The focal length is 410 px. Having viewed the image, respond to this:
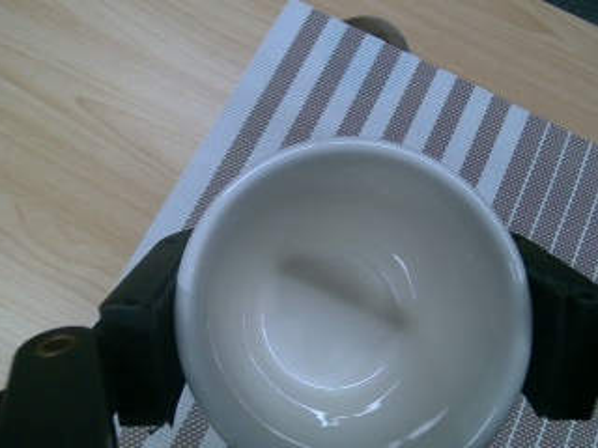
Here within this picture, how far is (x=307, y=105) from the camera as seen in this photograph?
21.9cm

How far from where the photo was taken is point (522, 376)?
0.07 m

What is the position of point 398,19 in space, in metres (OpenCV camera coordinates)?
(0.058, -0.118, 0.232)

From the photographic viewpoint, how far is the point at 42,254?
198 mm

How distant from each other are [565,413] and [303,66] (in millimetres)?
199

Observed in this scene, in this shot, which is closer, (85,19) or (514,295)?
(514,295)

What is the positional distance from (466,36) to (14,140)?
25.2 cm

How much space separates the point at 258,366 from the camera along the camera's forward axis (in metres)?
0.09

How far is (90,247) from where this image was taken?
0.656 feet

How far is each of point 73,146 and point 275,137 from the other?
10.4cm

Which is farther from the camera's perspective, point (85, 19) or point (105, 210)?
point (85, 19)

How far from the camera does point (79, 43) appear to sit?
22.1 centimetres

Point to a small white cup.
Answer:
(355, 295)

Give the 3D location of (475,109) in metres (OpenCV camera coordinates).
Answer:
(0.098, -0.064, 0.222)

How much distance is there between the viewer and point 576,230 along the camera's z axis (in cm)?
21.1

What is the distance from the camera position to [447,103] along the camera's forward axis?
0.22 meters

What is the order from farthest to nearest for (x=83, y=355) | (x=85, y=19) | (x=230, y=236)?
(x=85, y=19), (x=230, y=236), (x=83, y=355)

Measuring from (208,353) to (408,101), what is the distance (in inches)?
7.37
